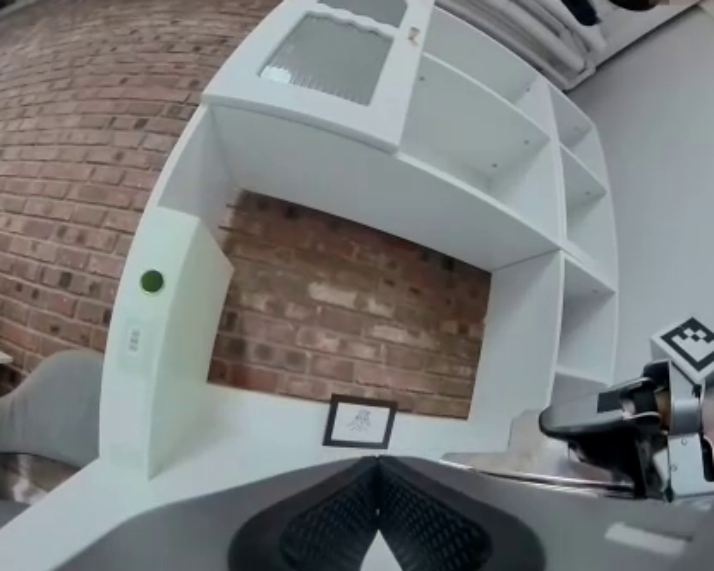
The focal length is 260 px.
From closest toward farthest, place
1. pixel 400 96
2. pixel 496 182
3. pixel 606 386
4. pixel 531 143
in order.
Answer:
pixel 400 96, pixel 606 386, pixel 531 143, pixel 496 182

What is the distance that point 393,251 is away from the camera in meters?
0.704

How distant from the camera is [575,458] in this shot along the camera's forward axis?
0.492ft

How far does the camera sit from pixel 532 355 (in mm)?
458

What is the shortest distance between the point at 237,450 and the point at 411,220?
0.558 meters

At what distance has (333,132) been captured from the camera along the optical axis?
36.9 cm

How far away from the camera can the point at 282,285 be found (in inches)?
24.15

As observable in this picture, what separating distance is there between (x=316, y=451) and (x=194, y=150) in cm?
54.8

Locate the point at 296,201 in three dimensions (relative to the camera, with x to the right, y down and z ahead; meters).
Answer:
(-0.138, -0.192, 0.587)

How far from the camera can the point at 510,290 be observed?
1.938ft

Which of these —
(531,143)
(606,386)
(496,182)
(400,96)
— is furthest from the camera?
(496,182)

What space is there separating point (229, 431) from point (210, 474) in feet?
0.554

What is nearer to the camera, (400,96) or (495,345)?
(400,96)

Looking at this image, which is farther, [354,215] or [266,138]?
[354,215]

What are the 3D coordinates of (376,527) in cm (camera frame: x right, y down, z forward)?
(0.7, 10.5, 8.3)

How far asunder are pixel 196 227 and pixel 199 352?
22.1cm

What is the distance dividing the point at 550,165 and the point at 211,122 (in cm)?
71.8

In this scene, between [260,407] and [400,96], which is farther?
[260,407]

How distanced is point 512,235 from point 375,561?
0.591 m

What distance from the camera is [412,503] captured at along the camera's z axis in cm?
6.9

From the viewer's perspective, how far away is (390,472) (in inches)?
3.31

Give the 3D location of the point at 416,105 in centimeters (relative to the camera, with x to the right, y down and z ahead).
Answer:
(14.0, -46.4, 60.1)

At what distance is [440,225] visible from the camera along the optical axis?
0.544m
